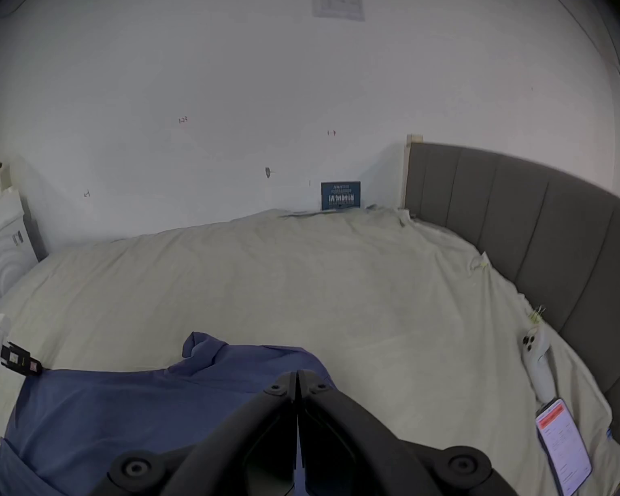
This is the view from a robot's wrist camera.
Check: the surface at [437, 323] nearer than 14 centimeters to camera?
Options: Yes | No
No

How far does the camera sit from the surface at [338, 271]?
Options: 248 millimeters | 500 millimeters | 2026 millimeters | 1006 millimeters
500 millimeters

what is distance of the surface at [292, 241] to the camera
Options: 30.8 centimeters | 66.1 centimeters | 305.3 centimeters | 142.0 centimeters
66.1 centimeters

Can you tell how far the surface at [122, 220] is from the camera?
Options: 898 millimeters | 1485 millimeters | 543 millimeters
898 millimeters

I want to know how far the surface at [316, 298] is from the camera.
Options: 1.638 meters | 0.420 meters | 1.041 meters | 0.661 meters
0.420 meters

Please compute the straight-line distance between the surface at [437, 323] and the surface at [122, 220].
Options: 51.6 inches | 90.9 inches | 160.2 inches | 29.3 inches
51.6 inches

